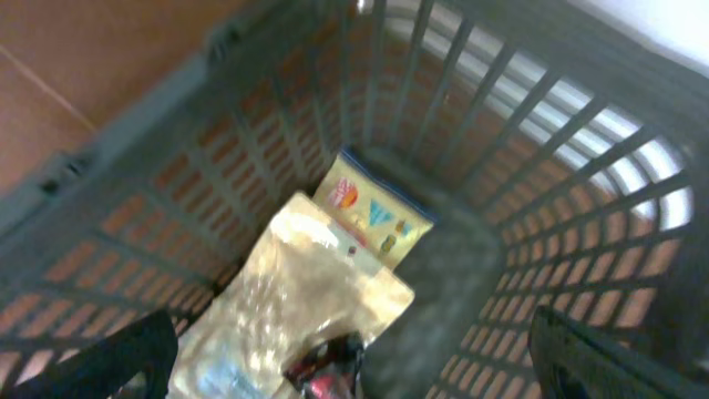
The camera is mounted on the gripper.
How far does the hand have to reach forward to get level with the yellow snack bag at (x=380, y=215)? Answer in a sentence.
For the fingertips to be even with the yellow snack bag at (x=380, y=215), the arm must advance 28.2 cm.

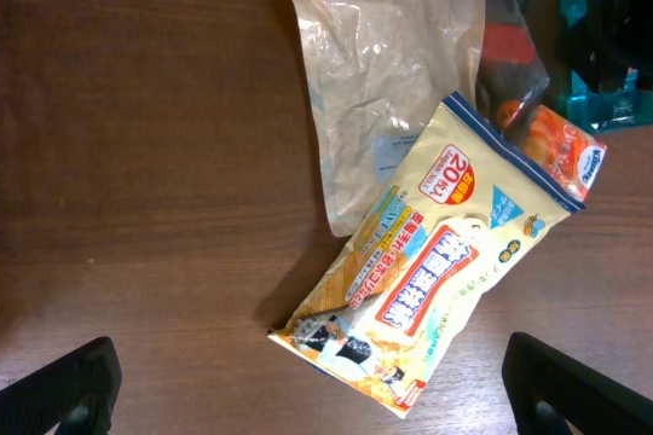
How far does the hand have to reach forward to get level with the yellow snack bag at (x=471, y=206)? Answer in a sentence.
For the fingertips to be even with the yellow snack bag at (x=471, y=206), the arm must advance 18.0 cm.

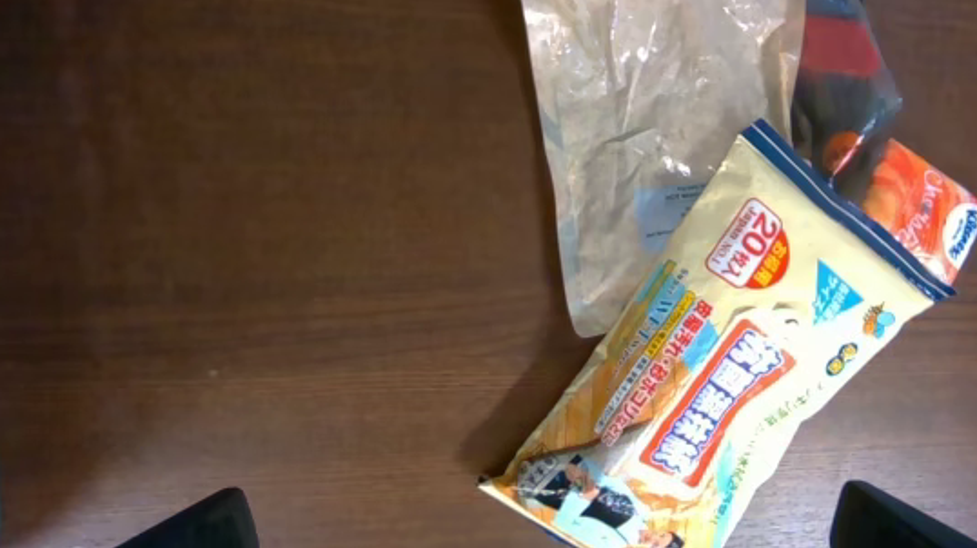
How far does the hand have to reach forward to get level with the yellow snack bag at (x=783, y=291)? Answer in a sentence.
For the fingertips to be even with the yellow snack bag at (x=783, y=291), the arm must advance 17.9 cm.

